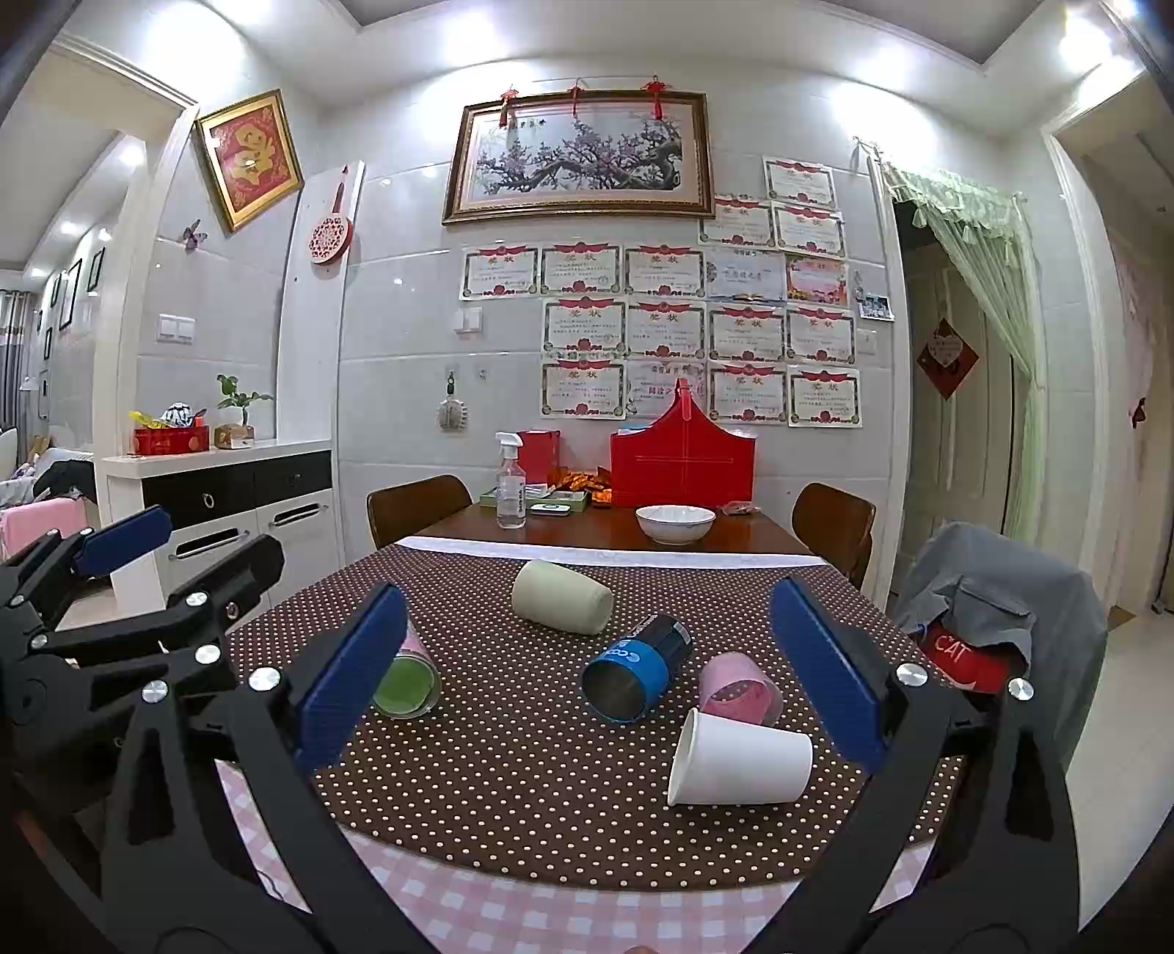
So how long's the cream cup at column 562, row 595?
roughly 121 mm
The cream cup at column 562, row 595 and the polka-dot tablecloth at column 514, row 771: which of them is farther from the lens?
the cream cup
What distance separates the blue can-like cup at column 639, row 668 from the camera?
roughly 349 mm
Which is at a greater distance from the camera, the pink cup at column 738, row 687 or the white paper cup at column 738, row 760?
the pink cup
